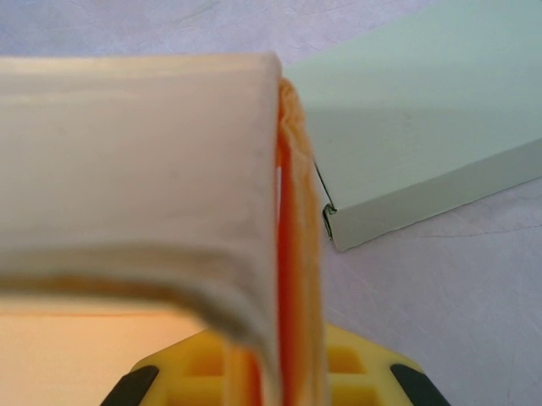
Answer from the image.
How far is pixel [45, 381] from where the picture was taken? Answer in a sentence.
The camera's distance to pixel [45, 381] comes out to 19.2 cm.
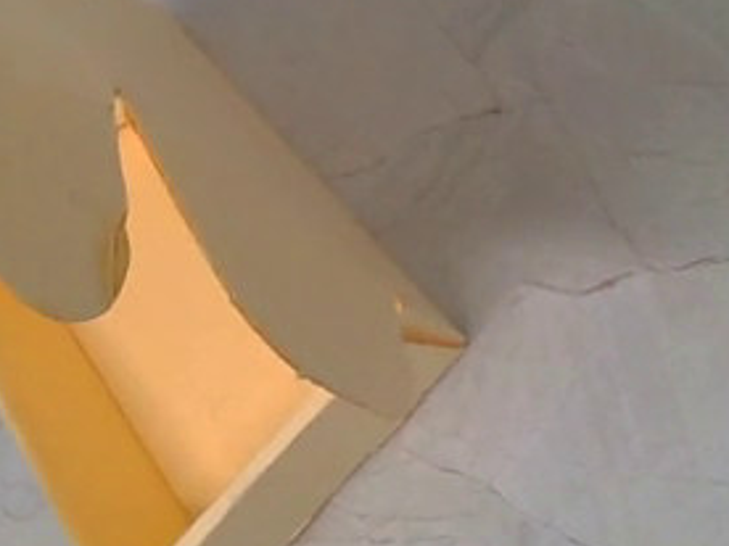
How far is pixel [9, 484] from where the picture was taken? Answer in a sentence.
The camera's distance to pixel [9, 484] comes out to 35.5 cm.
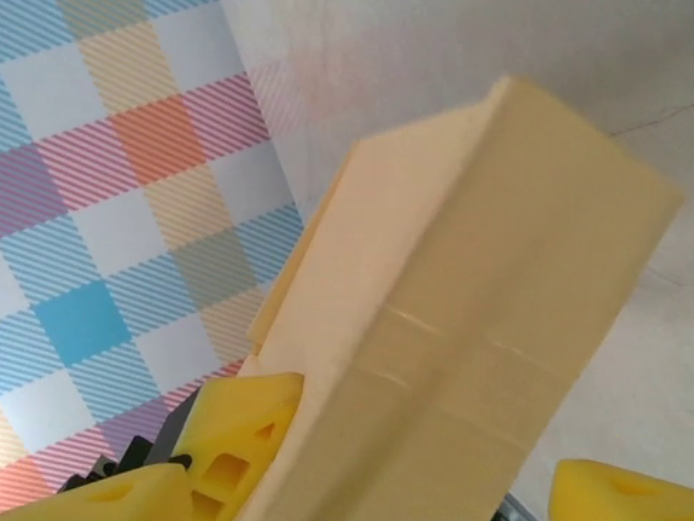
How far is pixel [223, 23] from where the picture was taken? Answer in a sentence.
The camera's distance to pixel [223, 23] comes out to 69.1 cm.
